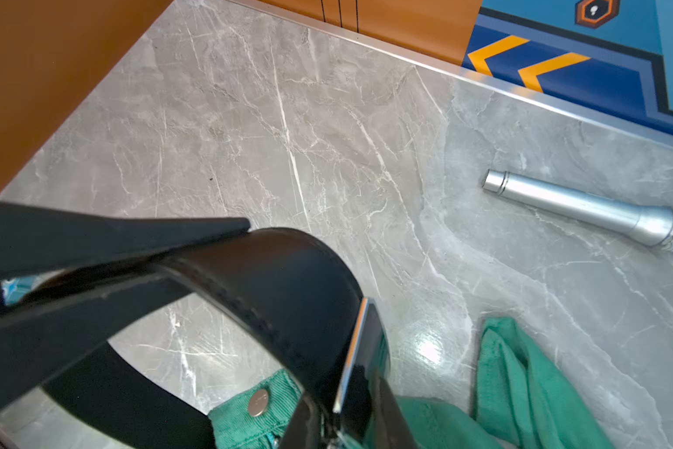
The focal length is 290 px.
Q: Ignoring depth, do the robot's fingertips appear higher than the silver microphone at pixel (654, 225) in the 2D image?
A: no
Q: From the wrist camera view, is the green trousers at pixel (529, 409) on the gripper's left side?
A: no
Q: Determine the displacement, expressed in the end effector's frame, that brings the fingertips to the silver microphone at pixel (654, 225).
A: 35.4 centimetres to the right, then 6.5 centimetres down, then 24.5 centimetres forward
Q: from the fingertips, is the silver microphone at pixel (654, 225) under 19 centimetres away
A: no
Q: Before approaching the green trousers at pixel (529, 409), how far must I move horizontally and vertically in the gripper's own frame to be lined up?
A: 18.8 centimetres to the right, then 20.9 centimetres down
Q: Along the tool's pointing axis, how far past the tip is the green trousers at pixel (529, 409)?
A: 13.3 centimetres
